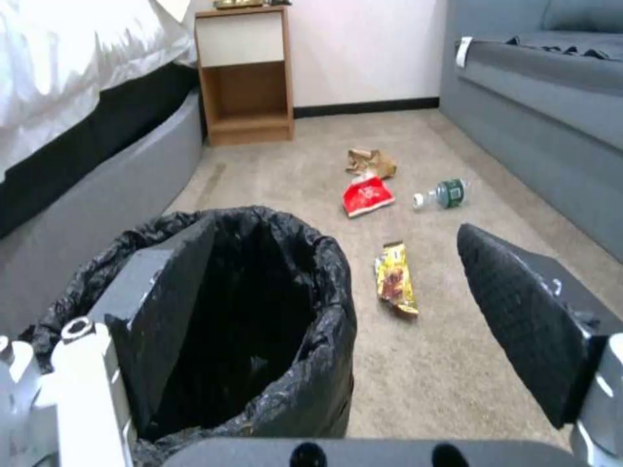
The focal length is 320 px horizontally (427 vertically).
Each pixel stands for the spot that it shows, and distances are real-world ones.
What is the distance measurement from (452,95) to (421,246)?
0.995 m

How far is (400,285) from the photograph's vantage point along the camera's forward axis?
696 mm

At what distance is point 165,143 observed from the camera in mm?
1046

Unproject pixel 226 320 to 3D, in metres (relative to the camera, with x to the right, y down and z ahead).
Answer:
(-0.114, 0.087, 0.417)

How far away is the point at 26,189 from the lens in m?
0.591

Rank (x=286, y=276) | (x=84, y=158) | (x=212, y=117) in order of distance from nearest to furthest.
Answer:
(x=286, y=276) → (x=84, y=158) → (x=212, y=117)

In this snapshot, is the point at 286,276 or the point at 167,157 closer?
the point at 286,276

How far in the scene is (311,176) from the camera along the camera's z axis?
1190 mm

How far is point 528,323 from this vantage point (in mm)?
99

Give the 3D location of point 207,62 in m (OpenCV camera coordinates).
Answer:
(-0.458, -0.561, 1.378)

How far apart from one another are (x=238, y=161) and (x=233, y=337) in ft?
3.310

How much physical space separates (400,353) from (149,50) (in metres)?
0.999

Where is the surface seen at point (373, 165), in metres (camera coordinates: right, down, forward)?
(0.219, -0.183, 1.136)

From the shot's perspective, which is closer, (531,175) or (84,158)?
(84,158)

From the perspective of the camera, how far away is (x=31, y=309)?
61.3 centimetres

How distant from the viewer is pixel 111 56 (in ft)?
2.586

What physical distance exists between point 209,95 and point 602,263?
4.823ft

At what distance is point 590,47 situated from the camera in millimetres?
791

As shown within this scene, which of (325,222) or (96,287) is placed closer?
(96,287)

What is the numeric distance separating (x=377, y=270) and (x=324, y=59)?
3.987ft

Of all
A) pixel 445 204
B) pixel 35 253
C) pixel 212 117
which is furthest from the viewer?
pixel 212 117

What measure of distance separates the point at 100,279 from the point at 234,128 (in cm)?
125.7

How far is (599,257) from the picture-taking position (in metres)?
0.744
